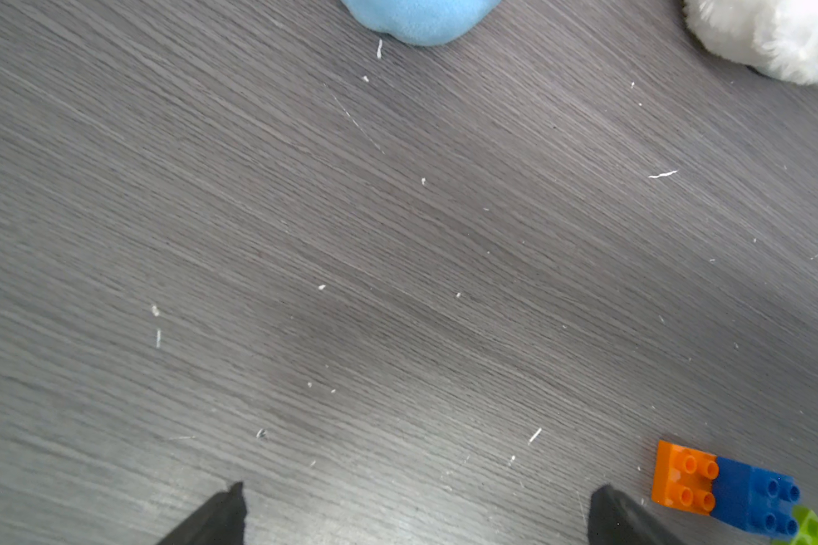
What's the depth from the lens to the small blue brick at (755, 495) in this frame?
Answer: 196 mm
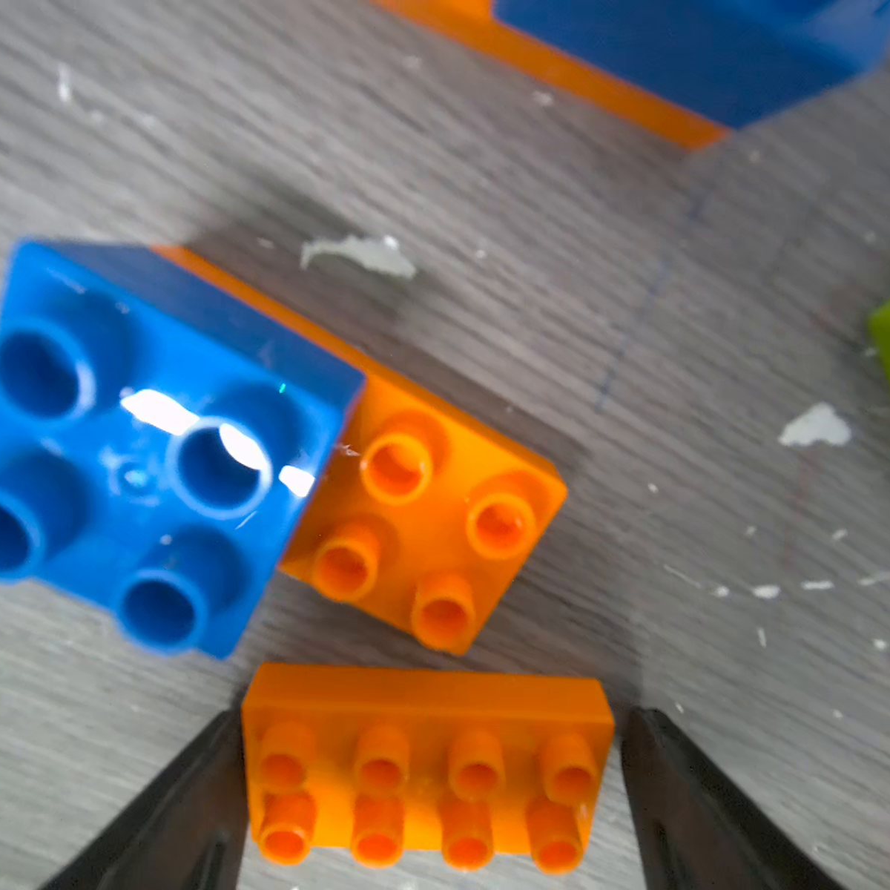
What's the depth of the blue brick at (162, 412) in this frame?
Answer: 48 mm
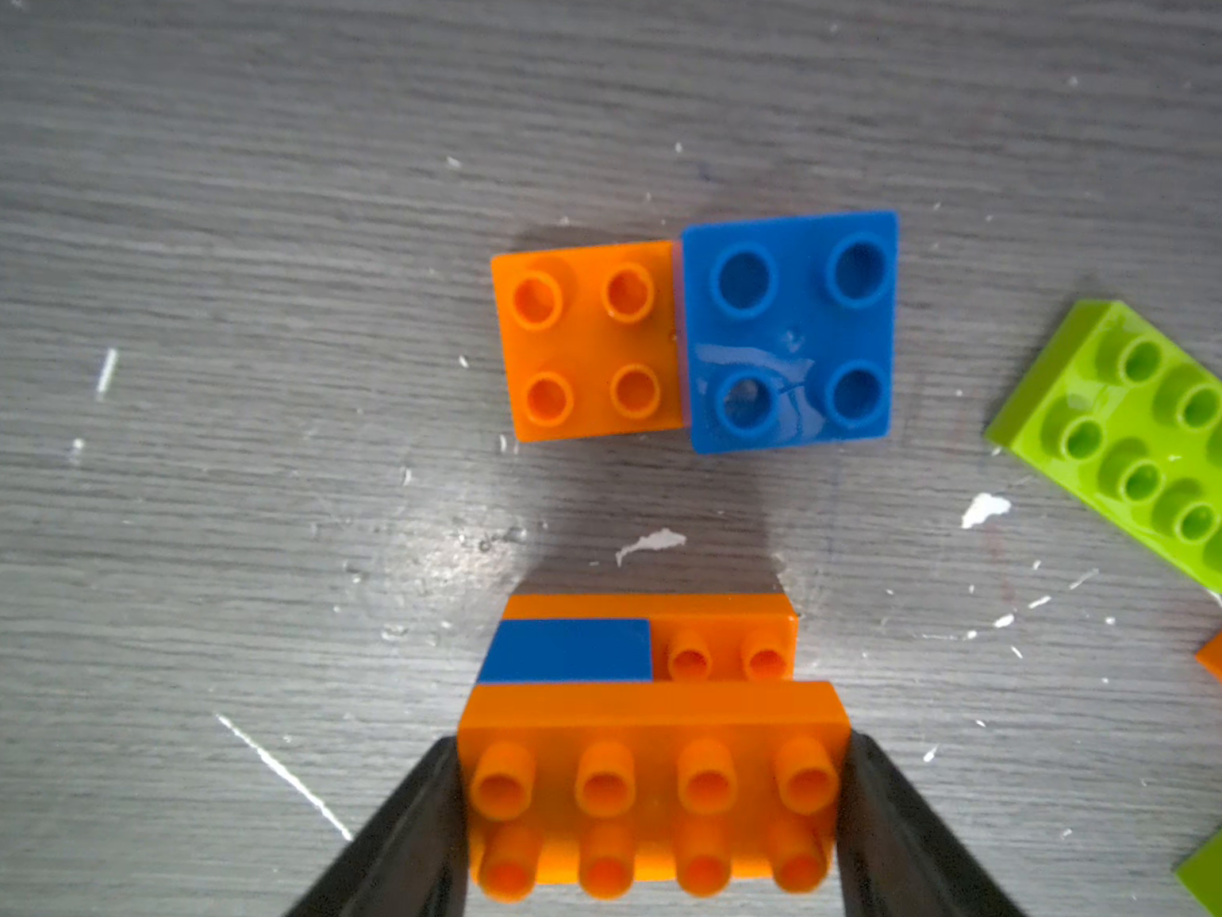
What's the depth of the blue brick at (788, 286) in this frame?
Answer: 73 mm
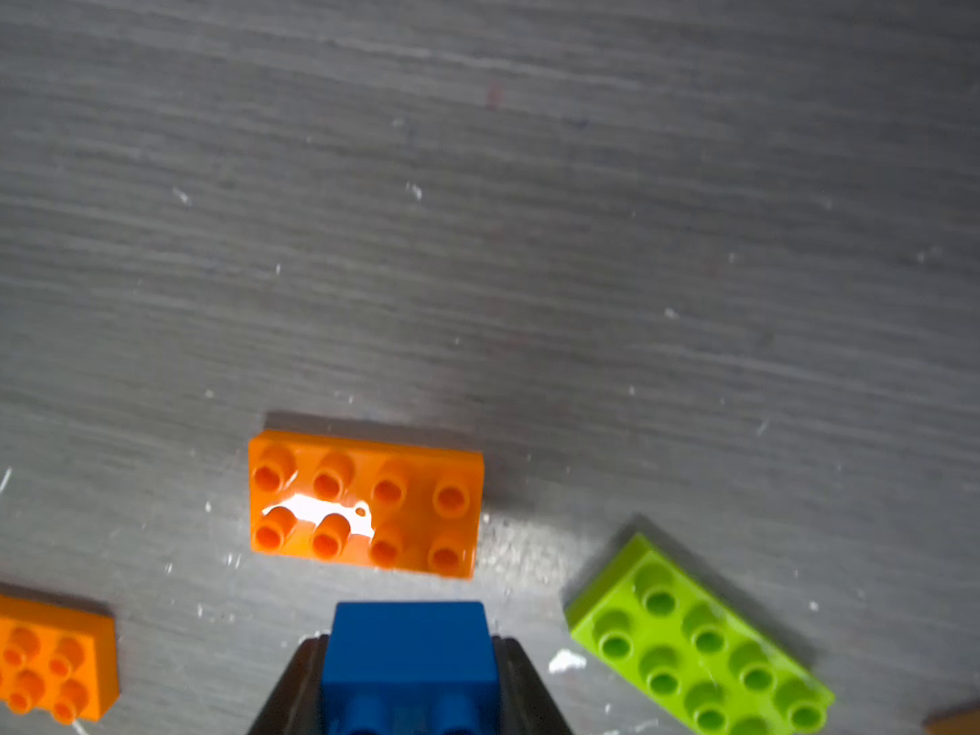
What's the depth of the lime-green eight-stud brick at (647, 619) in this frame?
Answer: 118 mm
